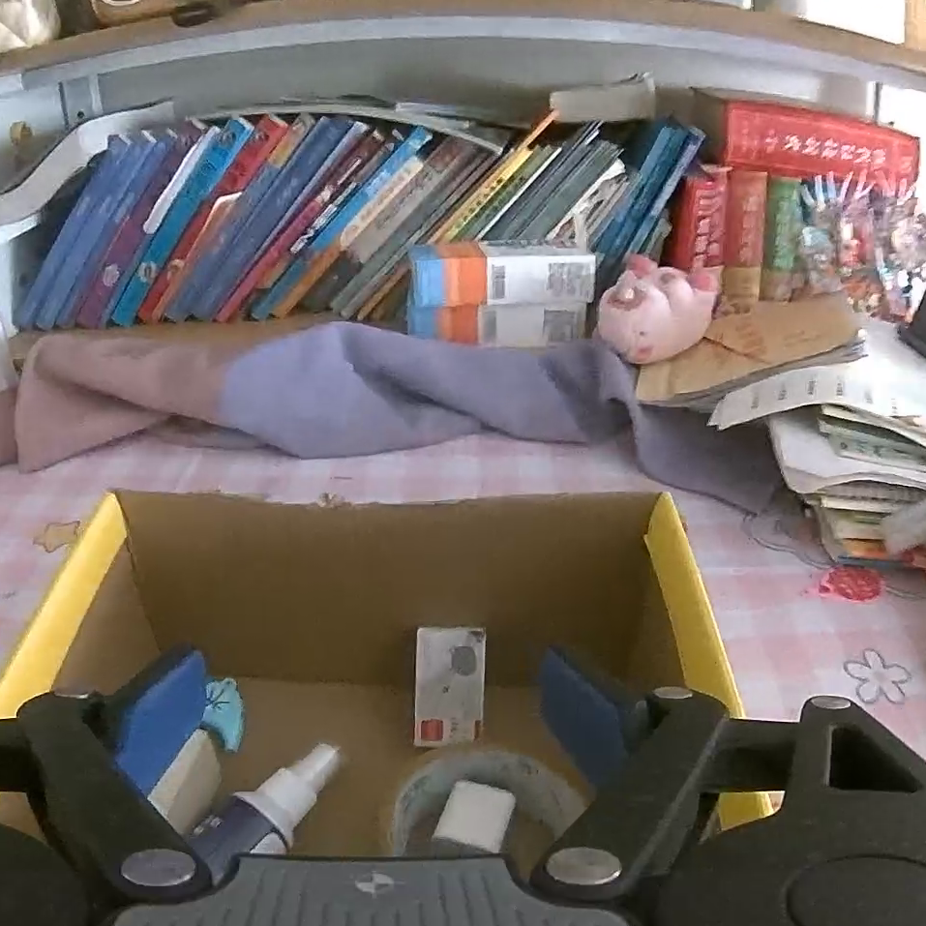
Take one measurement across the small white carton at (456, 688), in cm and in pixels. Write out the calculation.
True size ≈ 3.1 cm
Edges: (414, 687), (484, 689)
Apparent size = sqrt((484 - 414)^2 + (689 - 687)^2) = 70 px
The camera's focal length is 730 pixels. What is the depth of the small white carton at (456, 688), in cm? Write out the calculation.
Depth = focal length * true size / apparent size = 730 * 3.1 / 70 = 32.3 cm
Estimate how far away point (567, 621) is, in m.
0.310
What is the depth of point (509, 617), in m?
0.313
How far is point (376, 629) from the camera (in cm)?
32.6
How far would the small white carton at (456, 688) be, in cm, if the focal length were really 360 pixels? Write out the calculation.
Depth = focal length * true size / apparent size = 360 * 3.1 / 70 = 15.9 cm
